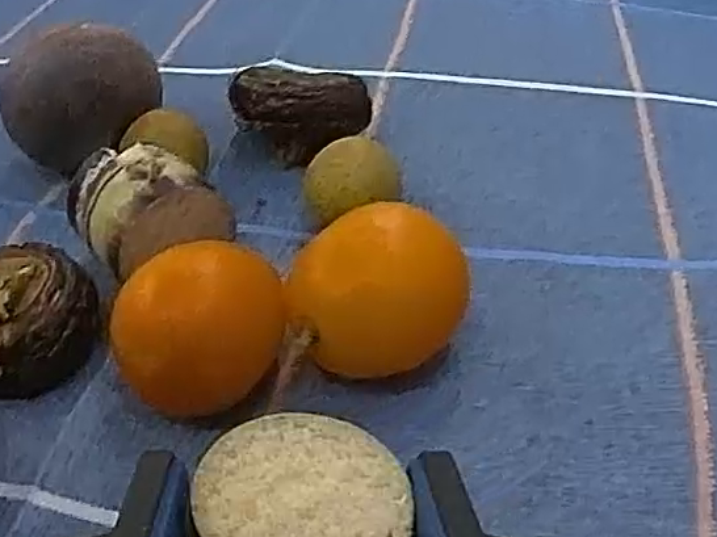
Input: Not the length, the width: how wide is the orange at (202,313)?
Output: Approx. 0.033 m
